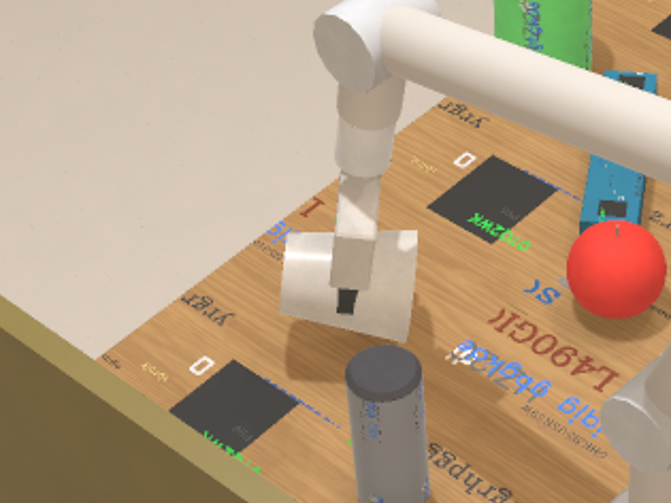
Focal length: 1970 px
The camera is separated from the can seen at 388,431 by 4.4 feet.
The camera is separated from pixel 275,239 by 5.4 feet.
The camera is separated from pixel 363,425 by 4.4 feet.
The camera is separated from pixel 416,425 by 4.5 feet.
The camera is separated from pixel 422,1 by 4.3 feet.
